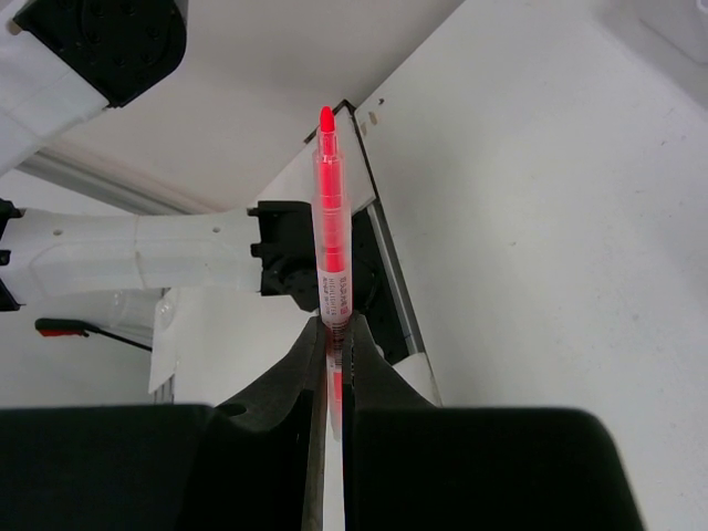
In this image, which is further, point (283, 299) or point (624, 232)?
point (283, 299)

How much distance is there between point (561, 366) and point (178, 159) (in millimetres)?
586

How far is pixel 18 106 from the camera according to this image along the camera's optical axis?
23.2 centimetres

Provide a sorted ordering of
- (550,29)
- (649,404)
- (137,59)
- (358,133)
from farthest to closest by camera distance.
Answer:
(358,133)
(550,29)
(649,404)
(137,59)

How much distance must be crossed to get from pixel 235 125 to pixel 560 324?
1.680ft

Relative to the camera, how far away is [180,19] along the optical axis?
0.22 metres

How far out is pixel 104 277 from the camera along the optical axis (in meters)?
0.35

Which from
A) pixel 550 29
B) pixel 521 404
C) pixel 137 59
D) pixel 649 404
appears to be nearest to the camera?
pixel 137 59

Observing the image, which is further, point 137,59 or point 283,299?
point 283,299

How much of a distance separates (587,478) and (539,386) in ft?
1.07

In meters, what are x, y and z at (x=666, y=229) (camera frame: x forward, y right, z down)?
(0.295, 0.212, -0.027)

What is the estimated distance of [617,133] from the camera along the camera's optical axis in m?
0.34

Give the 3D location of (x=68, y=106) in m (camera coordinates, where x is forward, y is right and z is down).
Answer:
(0.237, -0.158, -0.089)

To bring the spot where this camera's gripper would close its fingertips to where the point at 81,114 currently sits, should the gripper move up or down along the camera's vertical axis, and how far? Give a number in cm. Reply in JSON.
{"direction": "up", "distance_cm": 10.5}

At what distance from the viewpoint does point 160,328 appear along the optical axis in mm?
884

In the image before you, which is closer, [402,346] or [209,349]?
[402,346]

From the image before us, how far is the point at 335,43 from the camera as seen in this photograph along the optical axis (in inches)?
22.20

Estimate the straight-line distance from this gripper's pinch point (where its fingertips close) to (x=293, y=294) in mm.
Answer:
254

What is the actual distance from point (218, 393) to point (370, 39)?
0.54 m

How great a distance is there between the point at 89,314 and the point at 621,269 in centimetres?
106.8

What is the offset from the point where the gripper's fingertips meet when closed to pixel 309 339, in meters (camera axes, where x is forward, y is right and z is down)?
(-0.031, -0.007, 0.000)

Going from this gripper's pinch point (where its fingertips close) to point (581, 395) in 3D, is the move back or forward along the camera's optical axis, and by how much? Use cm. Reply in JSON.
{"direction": "forward", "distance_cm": 15.2}

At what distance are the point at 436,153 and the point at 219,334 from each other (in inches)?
17.72

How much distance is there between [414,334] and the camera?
0.43 meters

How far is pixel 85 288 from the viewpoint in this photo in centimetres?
35.0

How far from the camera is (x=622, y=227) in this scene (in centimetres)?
31.6

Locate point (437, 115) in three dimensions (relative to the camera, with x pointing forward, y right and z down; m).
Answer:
(0.497, 0.093, -0.174)
